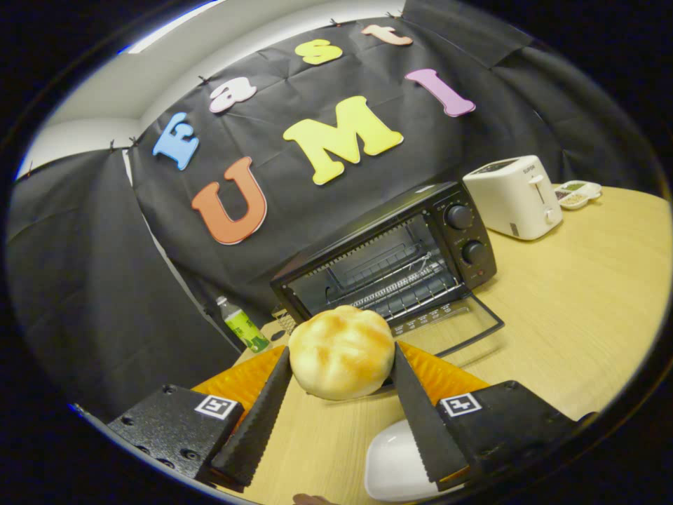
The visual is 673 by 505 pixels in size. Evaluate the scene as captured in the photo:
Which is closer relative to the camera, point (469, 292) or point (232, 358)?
point (469, 292)

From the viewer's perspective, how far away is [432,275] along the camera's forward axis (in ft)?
1.27

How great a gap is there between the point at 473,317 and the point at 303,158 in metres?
0.73

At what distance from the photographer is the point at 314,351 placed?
0.376ft

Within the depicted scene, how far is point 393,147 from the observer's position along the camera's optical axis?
0.67 metres

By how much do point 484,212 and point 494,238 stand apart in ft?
0.24

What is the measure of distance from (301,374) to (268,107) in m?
1.02

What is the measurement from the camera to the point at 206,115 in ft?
2.51

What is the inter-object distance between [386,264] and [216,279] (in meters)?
0.67

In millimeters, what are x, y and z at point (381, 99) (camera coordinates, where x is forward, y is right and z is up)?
(661, 160, 660)

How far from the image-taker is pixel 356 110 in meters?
0.69

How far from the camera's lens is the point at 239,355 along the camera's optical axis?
2.690 feet

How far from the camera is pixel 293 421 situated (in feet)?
0.78

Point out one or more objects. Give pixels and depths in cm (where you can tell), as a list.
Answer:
- round bread bun (341, 352): 11.4 cm
- wooden table (588, 301)
- small white dish (578, 194)
- white pop-up toaster (514, 196): 31.1 cm
- orange plate (441, 375): 9.1 cm
- wire rack (406, 287)

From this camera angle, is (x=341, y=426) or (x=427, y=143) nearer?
(x=341, y=426)

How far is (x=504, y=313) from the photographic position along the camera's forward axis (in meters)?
0.25

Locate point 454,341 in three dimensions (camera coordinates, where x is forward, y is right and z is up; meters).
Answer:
(0.264, 0.162, -0.138)
